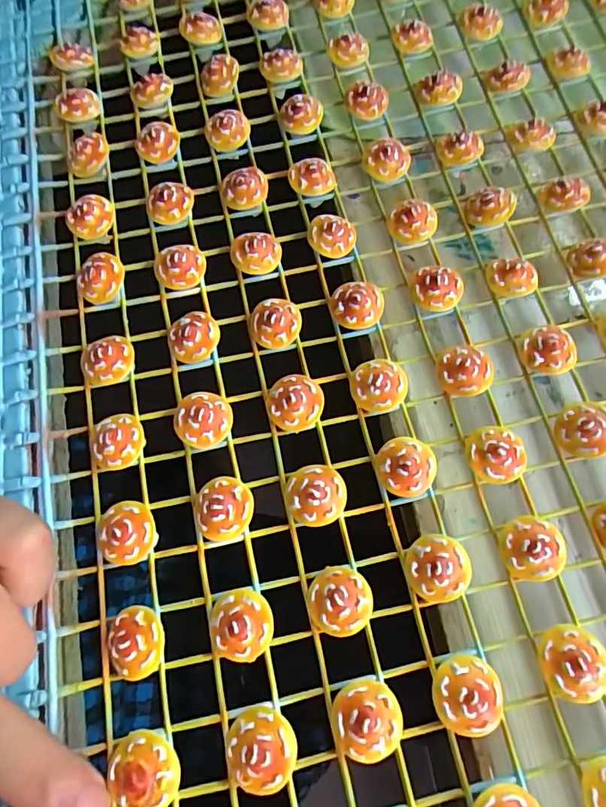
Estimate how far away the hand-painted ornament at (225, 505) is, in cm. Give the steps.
Edge pixels: (224, 476), (224, 543)
True span ≈ 2.2 cm
Span in pixels = 543 − 476 = 67 px
Focal length ≈ 480 px
Depth = focal length × true span / span in pixels = 480 × 2.2 / 67 = 15.8 cm
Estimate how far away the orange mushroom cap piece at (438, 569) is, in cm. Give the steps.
Edge pixels: (438, 534), (438, 604)
True span ≈ 2.2 cm
Span in pixels = 604 − 534 = 70 px
Depth = focal length × true span / span in pixels = 480 × 2.2 / 70 = 15.1 cm
